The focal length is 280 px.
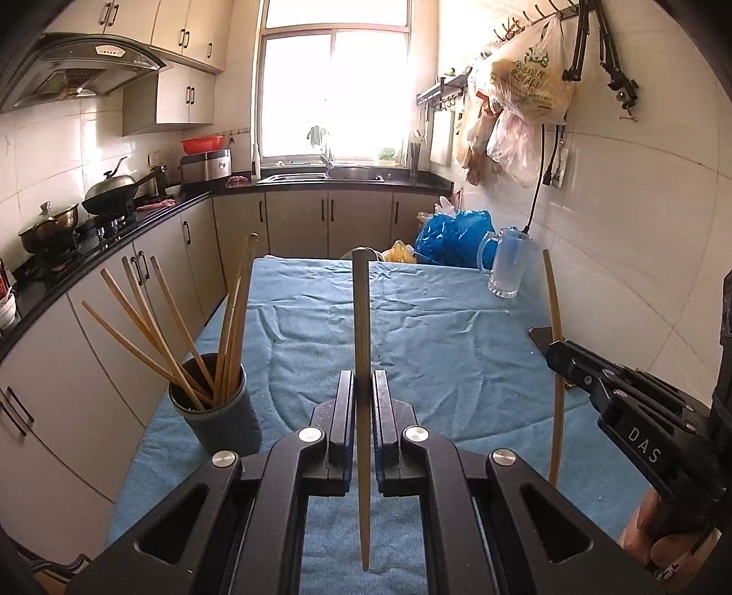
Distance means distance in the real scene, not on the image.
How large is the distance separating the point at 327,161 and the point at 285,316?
60.27 inches

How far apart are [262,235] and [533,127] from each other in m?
1.508

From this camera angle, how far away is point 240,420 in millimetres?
234

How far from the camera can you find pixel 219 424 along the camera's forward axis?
0.214 m

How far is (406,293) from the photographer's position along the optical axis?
59.2cm

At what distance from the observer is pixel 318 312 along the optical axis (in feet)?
1.685

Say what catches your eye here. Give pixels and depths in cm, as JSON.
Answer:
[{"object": "dark gray holder", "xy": [220, 417], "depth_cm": 21.0}]

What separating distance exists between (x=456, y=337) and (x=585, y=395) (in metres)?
0.264

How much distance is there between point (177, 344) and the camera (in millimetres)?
1198

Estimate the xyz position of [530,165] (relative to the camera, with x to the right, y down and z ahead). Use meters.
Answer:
(0.504, -0.422, 0.659)

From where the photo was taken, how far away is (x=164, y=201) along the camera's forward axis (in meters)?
1.122

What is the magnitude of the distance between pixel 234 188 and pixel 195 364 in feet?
4.988

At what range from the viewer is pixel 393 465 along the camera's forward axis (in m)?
0.071

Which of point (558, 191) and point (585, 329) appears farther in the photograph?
point (558, 191)

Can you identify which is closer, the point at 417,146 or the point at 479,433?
the point at 479,433

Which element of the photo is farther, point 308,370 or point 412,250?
point 412,250

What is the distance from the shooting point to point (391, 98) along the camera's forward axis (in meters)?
1.665

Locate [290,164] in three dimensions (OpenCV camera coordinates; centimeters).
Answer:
(-56.4, -109.4, 191.9)
